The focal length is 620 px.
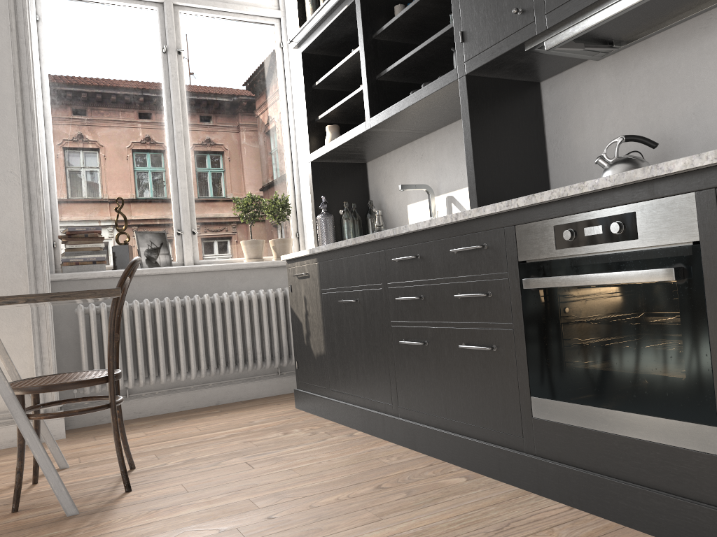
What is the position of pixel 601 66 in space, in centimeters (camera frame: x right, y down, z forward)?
(94, -80, 241)

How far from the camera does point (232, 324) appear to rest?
430cm

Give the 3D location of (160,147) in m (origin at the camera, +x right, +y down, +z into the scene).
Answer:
(-1.39, -0.89, 4.38)

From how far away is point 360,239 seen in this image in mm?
2904

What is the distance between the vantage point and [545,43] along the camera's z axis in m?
2.15

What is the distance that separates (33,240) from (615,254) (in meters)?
3.13

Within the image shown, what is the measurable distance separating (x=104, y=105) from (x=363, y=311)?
252 cm

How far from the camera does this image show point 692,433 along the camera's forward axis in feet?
4.97

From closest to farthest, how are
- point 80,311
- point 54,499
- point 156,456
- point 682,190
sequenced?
point 682,190, point 54,499, point 156,456, point 80,311

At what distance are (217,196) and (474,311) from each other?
2.82m

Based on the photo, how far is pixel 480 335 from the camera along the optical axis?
7.25 ft

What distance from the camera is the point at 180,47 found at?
4.46 meters

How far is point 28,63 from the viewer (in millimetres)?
3556

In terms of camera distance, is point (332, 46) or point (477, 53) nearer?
point (477, 53)

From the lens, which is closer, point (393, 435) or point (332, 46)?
point (393, 435)

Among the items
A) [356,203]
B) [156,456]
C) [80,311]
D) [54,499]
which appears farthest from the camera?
[356,203]

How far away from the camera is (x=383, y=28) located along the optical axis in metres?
3.15

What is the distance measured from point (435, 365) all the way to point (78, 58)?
10.8 feet

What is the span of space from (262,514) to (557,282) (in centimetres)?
119

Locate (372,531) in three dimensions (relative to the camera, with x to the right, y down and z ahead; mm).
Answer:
(42, 749, 1804)

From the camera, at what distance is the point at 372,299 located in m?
2.90

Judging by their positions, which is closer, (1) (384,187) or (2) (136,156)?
(1) (384,187)

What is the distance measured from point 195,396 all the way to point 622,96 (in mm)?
3124
